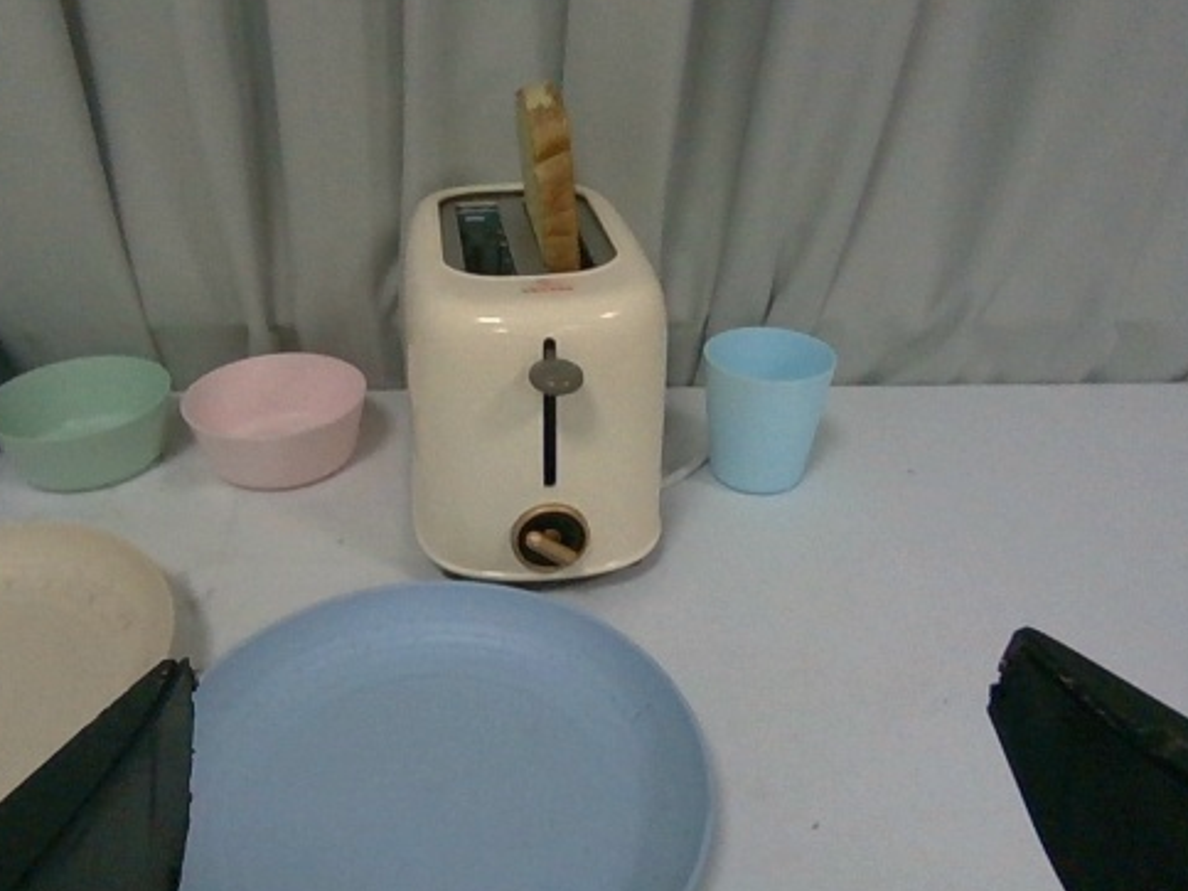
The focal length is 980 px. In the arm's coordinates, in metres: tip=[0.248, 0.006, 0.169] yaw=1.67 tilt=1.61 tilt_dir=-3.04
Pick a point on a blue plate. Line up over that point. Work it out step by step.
Blue plate: at (439, 806)
Where the gripper would land: below the picture
Offset right in the picture ≈ -0.031 m
Offset up in the picture ≈ 0.204 m
Picture right, in the arm's axes = (cos(yaw), sin(yaw)) = (cos(1.67), sin(1.67)) = (-0.099, 0.995)
Picture up, in the arm's axes = (-sin(yaw), cos(yaw)) = (-0.995, -0.099)
Move = offset right * picture right + offset up * picture up = -0.031 * (-0.099, 0.995) + 0.204 * (-0.995, -0.099) = (-0.200, -0.051) m
Target = tip + move = (0.248, 0.006) + (-0.200, -0.051) = (0.048, -0.045) m
Distance to move = sqrt((-0.200)^2 + (-0.051)^2) = 0.206 m
Lined up before moving (within 0.02 m)? 0.206 >= 0.02, so no
